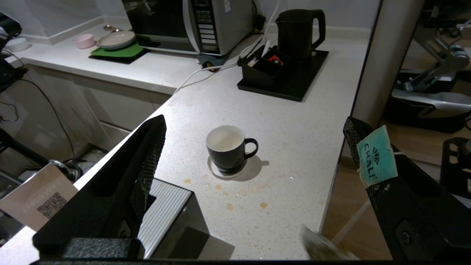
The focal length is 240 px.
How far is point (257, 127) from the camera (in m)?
0.709
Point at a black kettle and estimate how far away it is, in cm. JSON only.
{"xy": [295, 19], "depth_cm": 81.2}
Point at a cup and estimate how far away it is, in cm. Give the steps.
Pixel: (226, 141)
Opposite edges: (211, 130), (243, 161)
Size in the image = sqrt((243 - 211)^2 + (161 - 130)^2) = 45 px
Actual size: about 10.5 cm
Depth = focal length * actual size / size in the image = 240 * 10.5 / 45 = 56.0 cm
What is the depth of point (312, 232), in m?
0.467
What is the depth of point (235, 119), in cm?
74.5
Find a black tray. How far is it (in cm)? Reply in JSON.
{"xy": [291, 89], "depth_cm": 80.8}
